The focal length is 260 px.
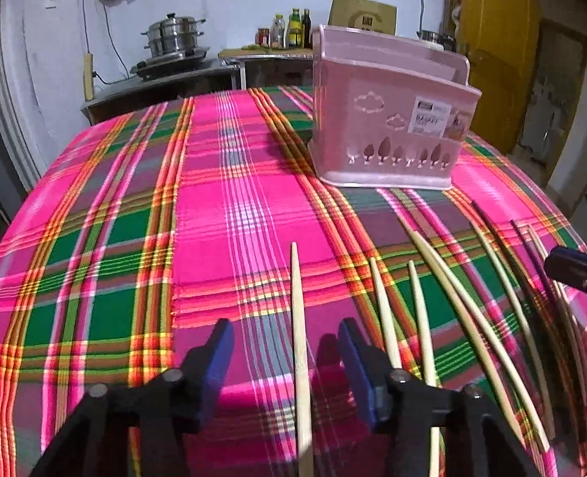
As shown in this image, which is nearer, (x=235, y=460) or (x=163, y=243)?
(x=235, y=460)

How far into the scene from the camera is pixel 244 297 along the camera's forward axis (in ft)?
0.470

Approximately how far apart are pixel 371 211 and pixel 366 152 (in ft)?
0.170

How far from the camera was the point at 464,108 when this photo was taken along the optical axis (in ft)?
0.563

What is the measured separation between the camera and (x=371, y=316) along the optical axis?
13.7 cm

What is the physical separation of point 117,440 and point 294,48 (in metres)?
1.382

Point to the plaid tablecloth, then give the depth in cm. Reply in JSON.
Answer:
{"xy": [117, 241], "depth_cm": 17.1}

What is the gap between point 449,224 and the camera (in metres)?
0.194

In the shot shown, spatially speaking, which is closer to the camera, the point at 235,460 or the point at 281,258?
the point at 235,460

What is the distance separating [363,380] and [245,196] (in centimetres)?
16.6

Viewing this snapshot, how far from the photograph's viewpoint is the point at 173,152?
10.63 inches

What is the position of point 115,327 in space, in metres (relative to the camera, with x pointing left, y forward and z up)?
(0.105, 0.123, -0.051)

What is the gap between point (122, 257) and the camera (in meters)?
0.159

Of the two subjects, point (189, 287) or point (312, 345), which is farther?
point (189, 287)

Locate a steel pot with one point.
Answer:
(172,39)

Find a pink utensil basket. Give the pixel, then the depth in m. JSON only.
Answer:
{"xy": [391, 125], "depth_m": 0.187}

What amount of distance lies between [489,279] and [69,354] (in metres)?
0.291

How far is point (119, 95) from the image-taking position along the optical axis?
31.69 inches

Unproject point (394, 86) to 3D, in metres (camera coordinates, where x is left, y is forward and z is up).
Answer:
(-0.076, 0.162, 0.114)

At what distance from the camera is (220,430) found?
0.302 feet
